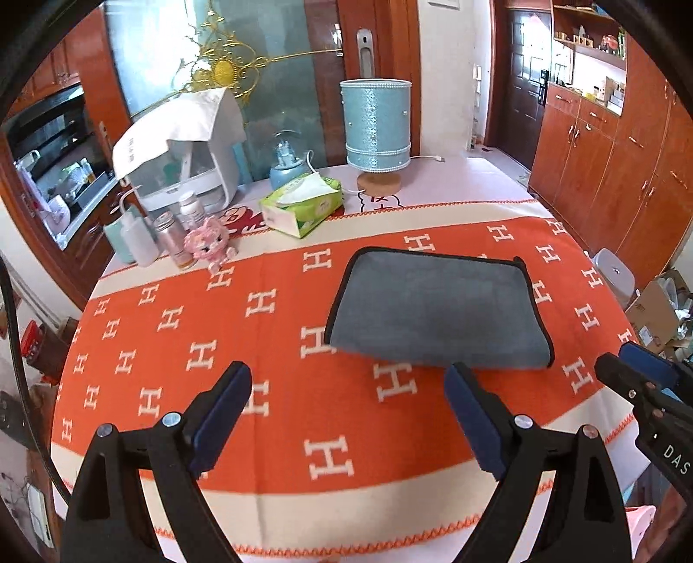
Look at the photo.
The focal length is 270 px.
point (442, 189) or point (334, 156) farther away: point (334, 156)
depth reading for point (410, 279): 0.38 m
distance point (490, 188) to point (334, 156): 0.45 m
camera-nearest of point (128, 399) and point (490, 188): point (128, 399)
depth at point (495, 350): 0.28 m
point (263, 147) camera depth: 0.64 m
